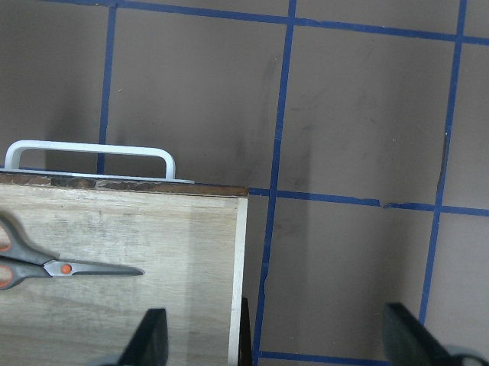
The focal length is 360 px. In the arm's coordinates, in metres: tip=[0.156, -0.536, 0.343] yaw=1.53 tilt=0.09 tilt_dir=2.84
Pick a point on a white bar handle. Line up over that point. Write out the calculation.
White bar handle: at (17, 148)
Going straight down, the gripper lands at: (251, 221)
Error right in the image ~ -0.232 m
Error up in the image ~ 0.096 m
Image right, in the arm's axes = (cos(yaw), sin(yaw)) = (cos(1.53), sin(1.53)) = (0.041, 0.999)
Image up, in the arm's axes = (-sin(yaw), cos(yaw)) = (-0.999, 0.041)
Move = error right * image right + error up * image up = -0.232 * (0.041, 0.999) + 0.096 * (-0.999, 0.041) = (-0.105, -0.228) m
New position = tip + move = (0.156, -0.536) + (-0.105, -0.228) = (0.051, -0.764) m
Length of the move = sqrt((-0.105)**2 + (-0.228)**2) = 0.251 m
Lined up before moving (within 0.02 m)? 0.251 >= 0.02, so no
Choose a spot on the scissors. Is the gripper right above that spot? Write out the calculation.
Scissors: at (21, 261)
Going straight down, the gripper lands at: (251, 221)
Error right in the image ~ -0.247 m
Error up in the image ~ -0.021 m
Image right, in the arm's axes = (cos(yaw), sin(yaw)) = (cos(1.53), sin(1.53)) = (0.041, 0.999)
Image up, in the arm's axes = (-sin(yaw), cos(yaw)) = (-0.999, 0.041)
Move = error right * image right + error up * image up = -0.247 * (0.041, 0.999) + (-0.021) * (-0.999, 0.041) = (0.011, -0.248) m
New position = tip + move = (0.156, -0.536) + (0.011, -0.248) = (0.167, -0.784) m
Length of the move = sqrt(0.011**2 + (-0.248)**2) = 0.248 m
Lined up (within 0.02 m)? 0.248 >= 0.02, so no
